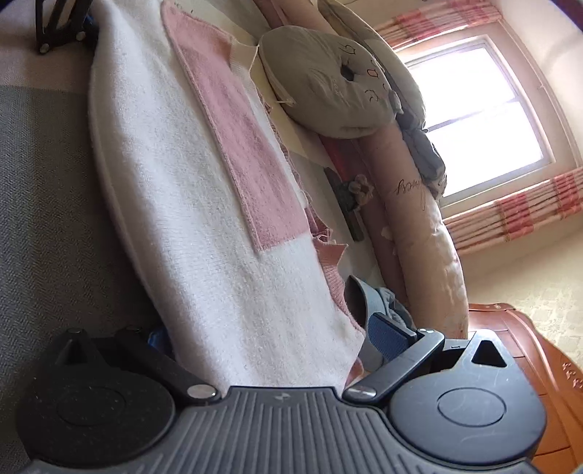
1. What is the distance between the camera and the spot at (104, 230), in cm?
11.0 cm
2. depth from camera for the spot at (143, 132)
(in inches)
4.7 in
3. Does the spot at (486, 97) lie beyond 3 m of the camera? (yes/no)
no
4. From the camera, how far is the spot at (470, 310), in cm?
119.6 cm
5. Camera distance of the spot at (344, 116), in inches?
18.4 in
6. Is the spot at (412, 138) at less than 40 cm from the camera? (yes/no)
no
